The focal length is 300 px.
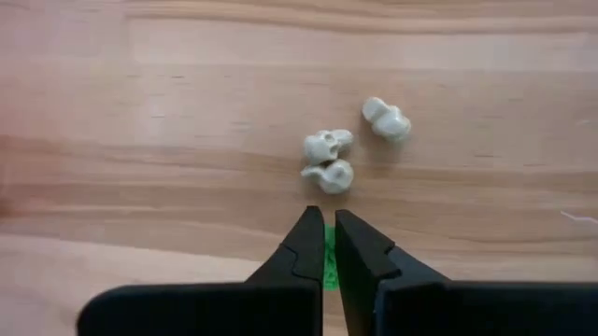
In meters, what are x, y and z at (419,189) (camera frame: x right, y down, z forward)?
(0.046, 0.009, 0.121)

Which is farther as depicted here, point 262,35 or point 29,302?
point 29,302

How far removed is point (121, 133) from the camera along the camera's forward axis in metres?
0.136

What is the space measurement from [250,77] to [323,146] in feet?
0.130

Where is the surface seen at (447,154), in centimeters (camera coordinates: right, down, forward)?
(5.5, -0.5, 11.6)

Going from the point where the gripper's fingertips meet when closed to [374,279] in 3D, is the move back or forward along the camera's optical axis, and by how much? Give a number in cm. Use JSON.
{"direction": "back", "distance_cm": 4.9}

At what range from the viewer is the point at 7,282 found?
0.564 feet

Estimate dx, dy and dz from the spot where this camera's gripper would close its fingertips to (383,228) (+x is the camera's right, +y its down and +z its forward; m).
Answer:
(0.023, 0.007, 0.019)

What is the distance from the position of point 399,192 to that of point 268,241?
2.43 inches

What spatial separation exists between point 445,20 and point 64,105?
0.534 feet

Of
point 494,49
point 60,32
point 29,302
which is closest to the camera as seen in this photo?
point 494,49

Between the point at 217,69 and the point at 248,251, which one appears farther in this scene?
the point at 248,251

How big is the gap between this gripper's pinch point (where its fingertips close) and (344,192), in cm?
2.0

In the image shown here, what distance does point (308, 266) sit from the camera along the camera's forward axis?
64 mm

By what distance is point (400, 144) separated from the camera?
0.118 m

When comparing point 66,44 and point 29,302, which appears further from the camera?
point 29,302

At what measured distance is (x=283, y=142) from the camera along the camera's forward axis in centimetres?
12.5

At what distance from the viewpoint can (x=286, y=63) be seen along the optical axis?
0.116 m

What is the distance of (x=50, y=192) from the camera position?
151mm

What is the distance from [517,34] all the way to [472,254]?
0.278 ft

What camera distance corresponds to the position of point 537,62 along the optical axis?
0.338 feet

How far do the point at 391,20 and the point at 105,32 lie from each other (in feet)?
0.378

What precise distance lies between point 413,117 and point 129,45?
118 mm

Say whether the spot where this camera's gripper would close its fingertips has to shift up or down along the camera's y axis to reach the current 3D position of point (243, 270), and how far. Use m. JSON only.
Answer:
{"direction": "down", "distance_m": 0.031}

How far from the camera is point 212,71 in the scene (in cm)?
12.2

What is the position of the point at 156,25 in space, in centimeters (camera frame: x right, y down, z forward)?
(-5.9, -5.7, 12.0)

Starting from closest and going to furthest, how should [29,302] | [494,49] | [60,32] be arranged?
[494,49] < [60,32] < [29,302]
